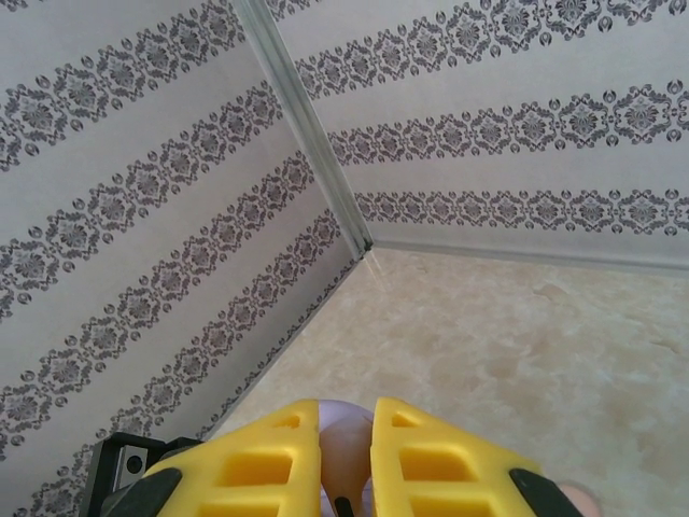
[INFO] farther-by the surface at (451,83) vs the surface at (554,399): 111 millimetres
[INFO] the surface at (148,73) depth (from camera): 588 millimetres
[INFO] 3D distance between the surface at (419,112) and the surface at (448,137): 58 millimetres
